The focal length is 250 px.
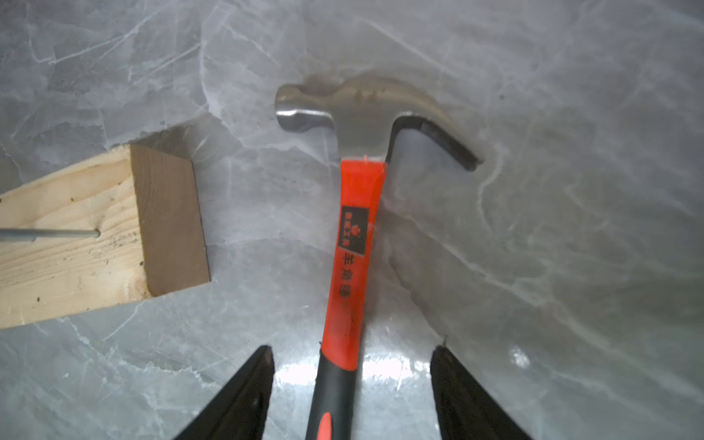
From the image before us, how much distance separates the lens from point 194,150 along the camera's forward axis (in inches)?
6.65

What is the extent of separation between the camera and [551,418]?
4.58 inches

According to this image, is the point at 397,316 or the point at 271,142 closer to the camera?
the point at 397,316

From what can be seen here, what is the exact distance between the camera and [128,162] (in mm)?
130

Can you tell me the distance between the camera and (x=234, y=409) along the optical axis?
0.065 metres

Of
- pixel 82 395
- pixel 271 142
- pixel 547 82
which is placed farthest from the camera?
pixel 82 395

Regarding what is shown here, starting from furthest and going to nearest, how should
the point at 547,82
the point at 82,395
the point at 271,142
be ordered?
the point at 82,395 > the point at 271,142 > the point at 547,82

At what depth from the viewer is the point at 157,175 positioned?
0.142 metres

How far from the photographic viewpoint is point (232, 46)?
16.4 centimetres

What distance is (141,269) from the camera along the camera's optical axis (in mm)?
126

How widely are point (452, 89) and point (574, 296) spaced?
4.37 inches

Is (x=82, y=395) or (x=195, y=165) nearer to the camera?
(x=195, y=165)

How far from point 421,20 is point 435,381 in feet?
0.531

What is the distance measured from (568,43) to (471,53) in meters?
0.043

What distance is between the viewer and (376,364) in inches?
5.38

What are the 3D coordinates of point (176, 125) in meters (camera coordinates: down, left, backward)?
(-0.061, 0.122, -0.173)

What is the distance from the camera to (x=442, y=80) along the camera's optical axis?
131mm

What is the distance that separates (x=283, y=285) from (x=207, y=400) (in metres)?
0.092

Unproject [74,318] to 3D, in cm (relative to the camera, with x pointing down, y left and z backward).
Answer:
(7.3, 21.7, -19.4)

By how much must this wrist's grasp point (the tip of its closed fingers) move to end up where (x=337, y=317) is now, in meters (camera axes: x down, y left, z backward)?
(-0.004, 0.007, -0.031)

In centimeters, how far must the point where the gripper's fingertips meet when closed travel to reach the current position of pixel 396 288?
4.9

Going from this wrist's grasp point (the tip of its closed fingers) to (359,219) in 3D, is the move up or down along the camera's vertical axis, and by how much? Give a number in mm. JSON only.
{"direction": "up", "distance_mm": 51}

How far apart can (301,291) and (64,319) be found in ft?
0.683

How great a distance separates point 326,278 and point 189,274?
0.273 ft

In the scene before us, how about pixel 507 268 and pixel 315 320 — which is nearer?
pixel 507 268

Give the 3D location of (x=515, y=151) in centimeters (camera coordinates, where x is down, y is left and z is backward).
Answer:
(-3.1, -8.2, -12.2)

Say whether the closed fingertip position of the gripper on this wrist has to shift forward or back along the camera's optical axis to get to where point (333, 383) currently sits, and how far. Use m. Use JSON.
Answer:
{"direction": "forward", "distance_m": 0.032}
